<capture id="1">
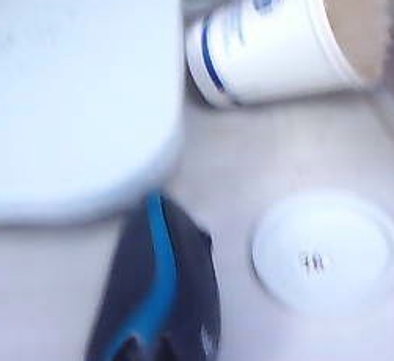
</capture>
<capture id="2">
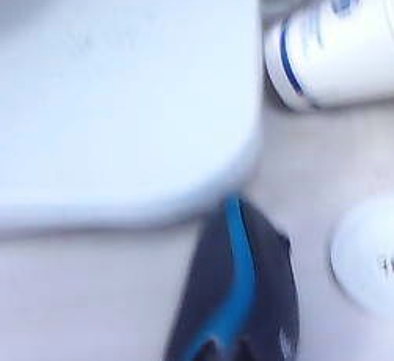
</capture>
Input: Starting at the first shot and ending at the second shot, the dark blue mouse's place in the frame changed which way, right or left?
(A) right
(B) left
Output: (A)
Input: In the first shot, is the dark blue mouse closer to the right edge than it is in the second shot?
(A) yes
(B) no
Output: (B)
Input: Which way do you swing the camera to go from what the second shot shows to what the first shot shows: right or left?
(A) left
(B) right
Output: (B)
